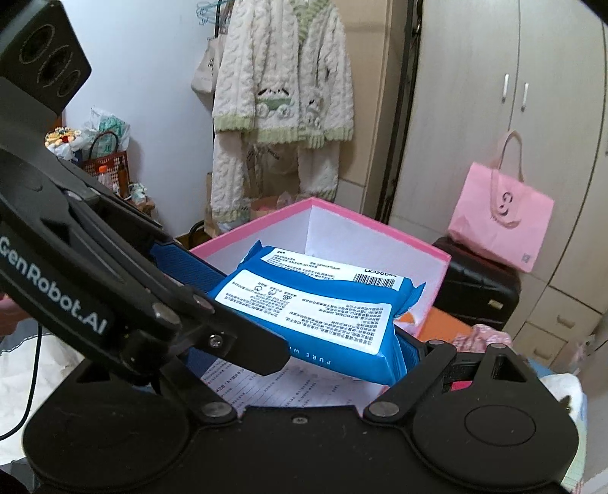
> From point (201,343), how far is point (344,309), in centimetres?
7.1
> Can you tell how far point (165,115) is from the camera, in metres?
1.130
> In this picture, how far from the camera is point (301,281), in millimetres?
150
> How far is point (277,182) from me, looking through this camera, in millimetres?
1425
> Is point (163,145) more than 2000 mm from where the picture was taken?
no
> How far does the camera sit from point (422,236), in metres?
1.014
